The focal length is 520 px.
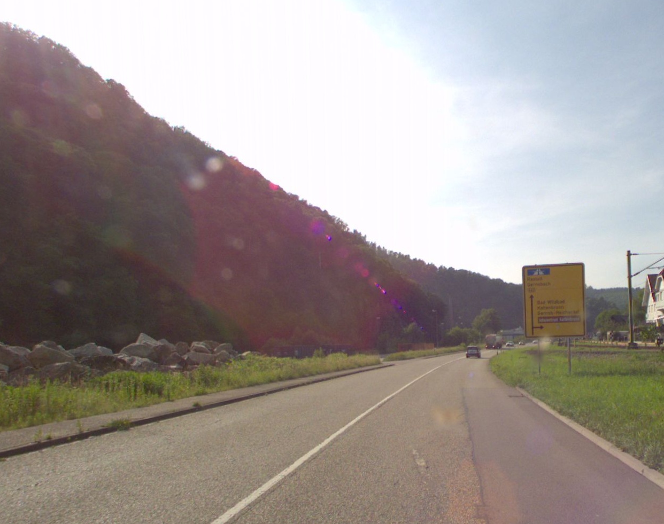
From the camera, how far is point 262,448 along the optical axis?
26.6 ft

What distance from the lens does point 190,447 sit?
335 inches

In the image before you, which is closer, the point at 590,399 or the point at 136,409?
the point at 590,399

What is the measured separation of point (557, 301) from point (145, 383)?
15172 millimetres

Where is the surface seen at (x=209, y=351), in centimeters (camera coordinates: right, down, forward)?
(-576, 444, 2699)

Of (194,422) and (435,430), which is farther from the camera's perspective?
(194,422)

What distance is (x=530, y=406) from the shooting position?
12503mm

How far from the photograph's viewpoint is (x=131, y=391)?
14974mm

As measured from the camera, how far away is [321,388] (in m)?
20.5

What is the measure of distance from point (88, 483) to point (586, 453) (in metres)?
6.41

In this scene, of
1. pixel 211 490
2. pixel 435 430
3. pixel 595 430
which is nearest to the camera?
pixel 211 490

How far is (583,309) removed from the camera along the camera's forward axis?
19.5m

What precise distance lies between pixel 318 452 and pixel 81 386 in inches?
406

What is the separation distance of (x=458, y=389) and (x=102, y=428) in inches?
480

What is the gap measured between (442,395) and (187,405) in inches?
302

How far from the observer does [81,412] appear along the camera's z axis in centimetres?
1227

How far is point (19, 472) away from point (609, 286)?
1908 centimetres

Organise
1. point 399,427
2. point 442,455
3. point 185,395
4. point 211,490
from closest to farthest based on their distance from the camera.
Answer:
point 211,490
point 442,455
point 399,427
point 185,395

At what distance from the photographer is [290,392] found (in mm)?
18713

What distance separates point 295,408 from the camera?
1355 centimetres

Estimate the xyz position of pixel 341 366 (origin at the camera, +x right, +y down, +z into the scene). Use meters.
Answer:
(0.83, 6.77, 34.17)

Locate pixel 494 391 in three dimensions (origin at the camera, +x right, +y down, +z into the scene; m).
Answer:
(5.96, 4.57, 17.70)

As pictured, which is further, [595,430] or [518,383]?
[518,383]
